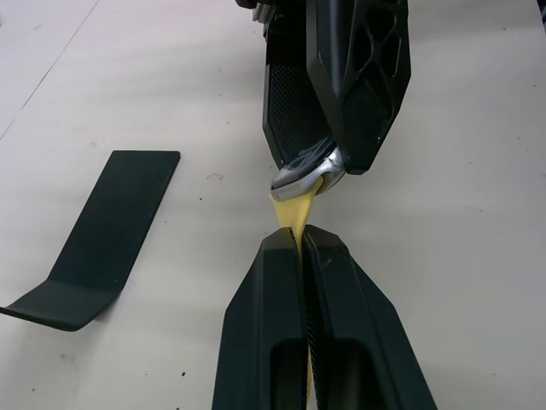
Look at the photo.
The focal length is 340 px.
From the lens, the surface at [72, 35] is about 0.40 metres away.
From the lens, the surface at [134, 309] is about 0.18 metres away.
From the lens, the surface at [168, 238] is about 0.20 metres away.
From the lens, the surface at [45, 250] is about 0.22 metres away.
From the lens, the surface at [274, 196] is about 0.10 metres away.
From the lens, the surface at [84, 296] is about 0.19 metres away.
